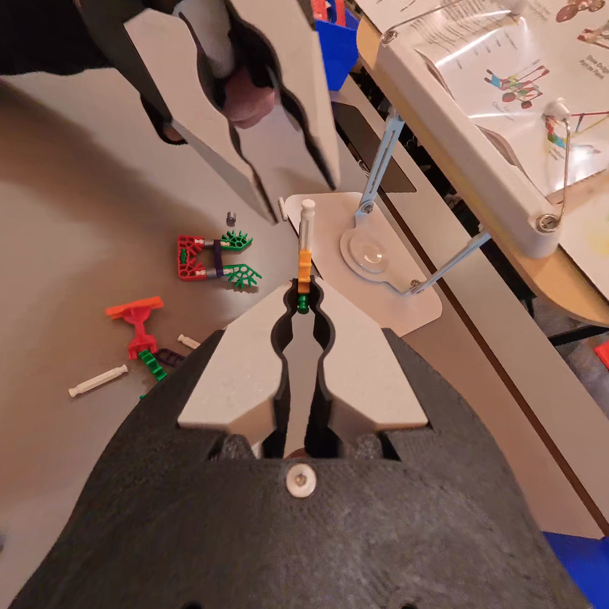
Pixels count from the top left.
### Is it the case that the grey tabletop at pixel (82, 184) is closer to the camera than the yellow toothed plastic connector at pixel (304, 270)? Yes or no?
no

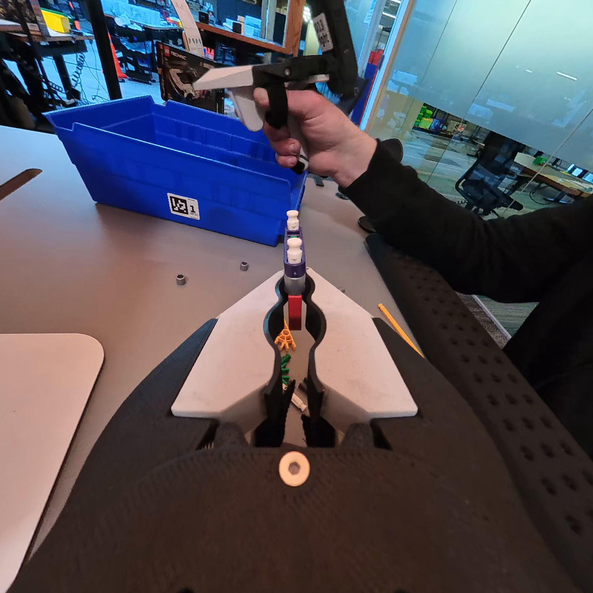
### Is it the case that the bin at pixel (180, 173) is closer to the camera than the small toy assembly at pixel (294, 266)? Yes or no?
no

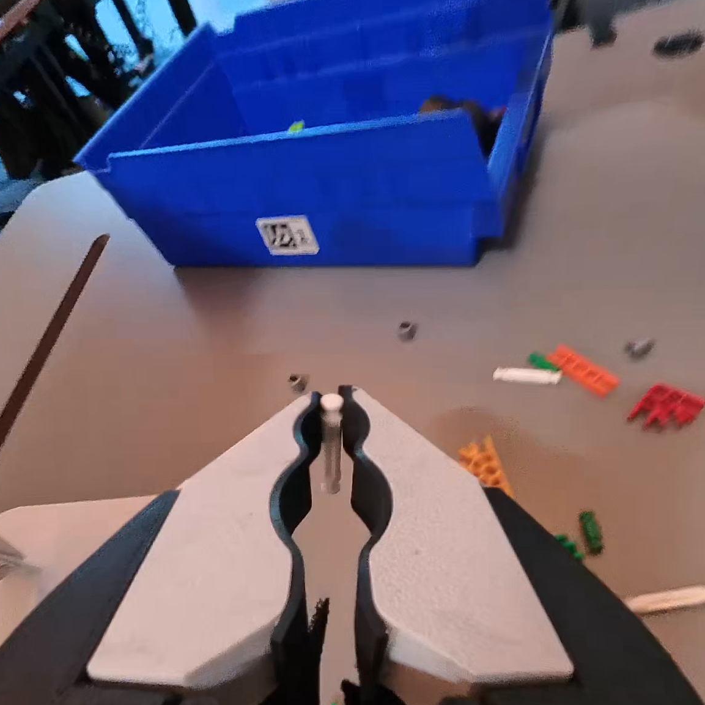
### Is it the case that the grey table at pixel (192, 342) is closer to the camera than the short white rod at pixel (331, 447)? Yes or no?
no

